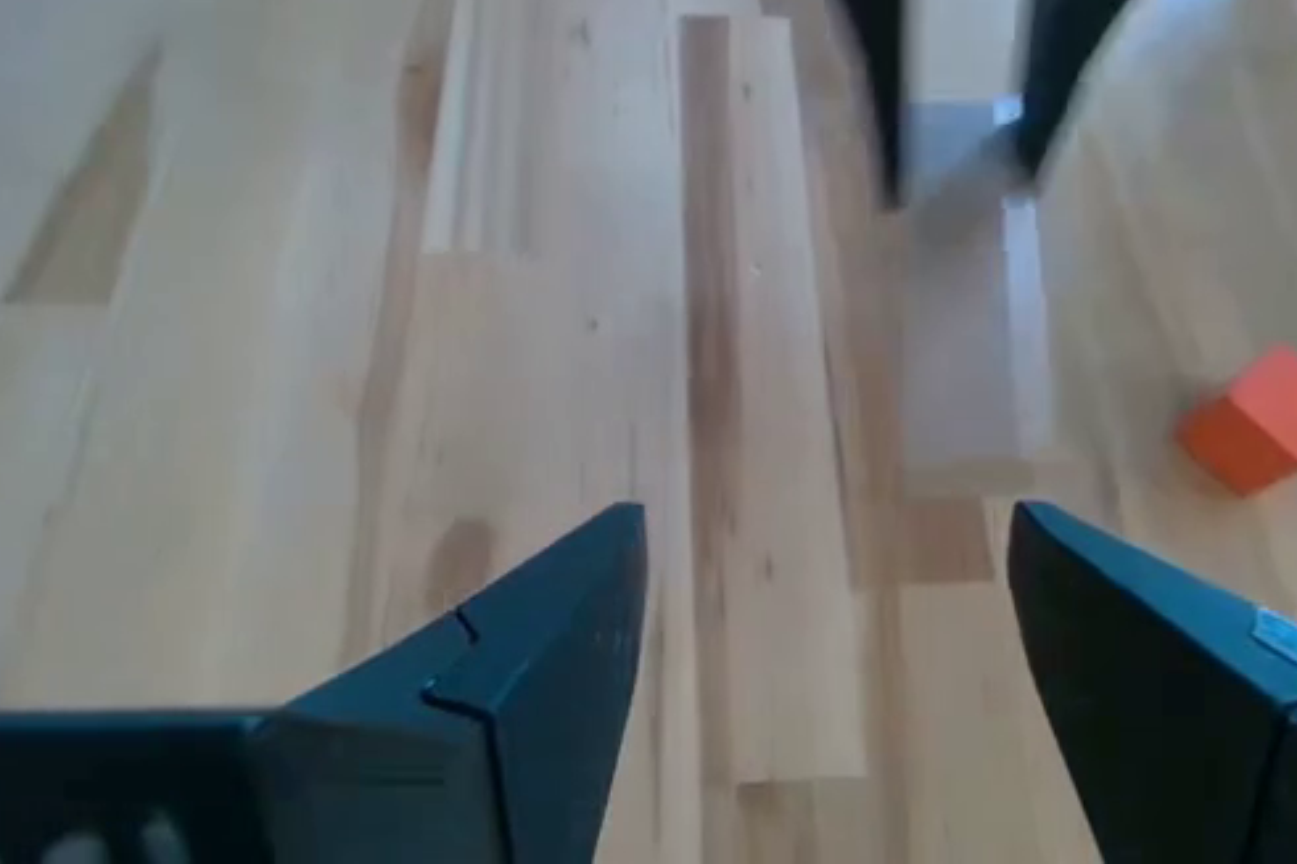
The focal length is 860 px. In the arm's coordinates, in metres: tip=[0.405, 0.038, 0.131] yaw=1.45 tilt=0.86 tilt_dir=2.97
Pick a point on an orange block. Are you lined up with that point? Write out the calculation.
Orange block: at (1258, 432)
Going straight down, the gripper lands at: (771, 703)
Offset right in the image ≈ 0.140 m
Offset up in the image ≈ 0.071 m
Image right, in the arm's axes = (cos(yaw), sin(yaw)) = (cos(1.45), sin(1.45)) = (0.121, 0.993)
Image up, in the arm's axes = (-sin(yaw), cos(yaw)) = (-0.993, 0.121)
Move = offset right × image right + offset up × image up = 0.140 × (0.121, 0.993) + 0.071 × (-0.993, 0.121) = (-0.054, 0.148) m
New position = tip + move = (0.405, 0.038) + (-0.054, 0.148) = (0.351, 0.186) m
Distance to move = √((-0.054)² + 0.148²) = 0.158 m
Lined up (within 0.02 m)? 0.158 ≥ 0.02, so no
